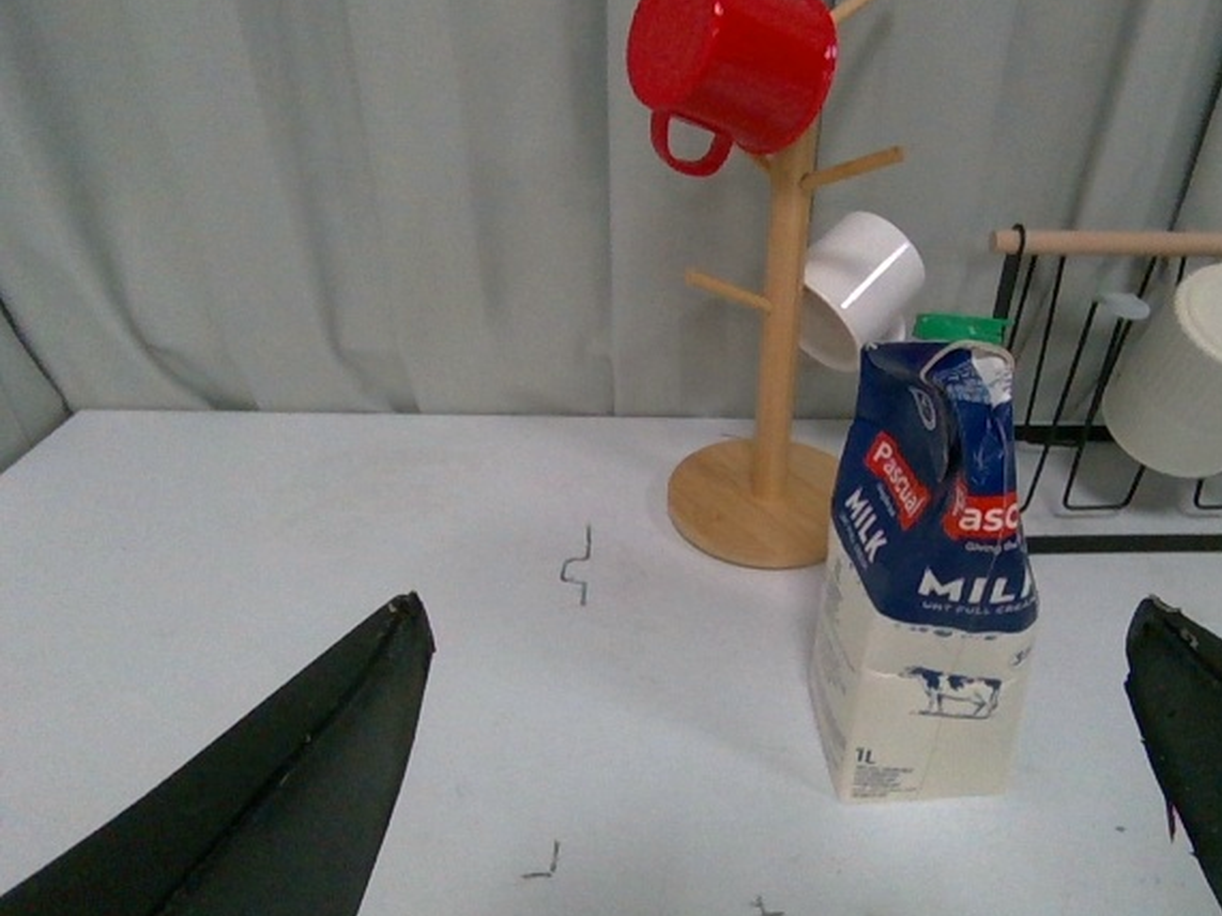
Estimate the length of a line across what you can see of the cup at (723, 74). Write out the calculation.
True span ≈ 9.0 cm
Endpoints: (627, 39), (818, 109)
Span in pixels = sqrt((818 - 627)^2 + (109 - 39)^2) = 203 px
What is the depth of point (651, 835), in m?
0.35
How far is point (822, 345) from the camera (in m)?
0.51
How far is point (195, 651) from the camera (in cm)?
43.4
